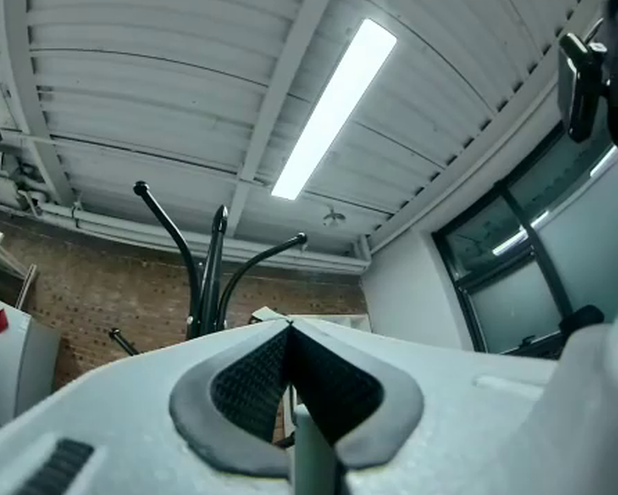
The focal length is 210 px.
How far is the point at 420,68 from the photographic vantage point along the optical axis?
1039 millimetres

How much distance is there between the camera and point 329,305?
2655mm

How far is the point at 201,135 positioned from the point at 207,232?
1320 mm

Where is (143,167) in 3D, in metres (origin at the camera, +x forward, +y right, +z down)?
(1.420, -1.449, -0.673)

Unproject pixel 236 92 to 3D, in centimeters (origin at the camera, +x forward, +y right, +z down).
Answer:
(106.6, -45.5, -98.8)

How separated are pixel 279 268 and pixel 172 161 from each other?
1.696 m

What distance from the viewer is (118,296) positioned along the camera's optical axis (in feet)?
5.055

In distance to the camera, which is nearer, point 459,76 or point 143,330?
point 459,76

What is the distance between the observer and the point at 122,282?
1615 mm

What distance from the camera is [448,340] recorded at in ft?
5.885

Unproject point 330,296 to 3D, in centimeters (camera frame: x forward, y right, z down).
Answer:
(273.6, 28.1, 63.4)

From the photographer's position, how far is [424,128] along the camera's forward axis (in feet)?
4.834

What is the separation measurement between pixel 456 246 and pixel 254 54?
8.945 feet

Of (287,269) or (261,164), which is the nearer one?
(261,164)

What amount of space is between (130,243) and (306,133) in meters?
1.978

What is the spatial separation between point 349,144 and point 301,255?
126.8cm

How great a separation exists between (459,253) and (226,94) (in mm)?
2788

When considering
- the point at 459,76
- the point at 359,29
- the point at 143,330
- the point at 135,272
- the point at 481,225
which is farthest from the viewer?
the point at 481,225

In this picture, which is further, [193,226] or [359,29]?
[193,226]

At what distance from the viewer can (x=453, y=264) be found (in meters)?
2.205

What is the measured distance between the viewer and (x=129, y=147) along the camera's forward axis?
48.41 inches

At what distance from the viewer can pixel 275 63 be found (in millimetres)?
951

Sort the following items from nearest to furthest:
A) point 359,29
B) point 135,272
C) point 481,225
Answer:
point 359,29 → point 135,272 → point 481,225
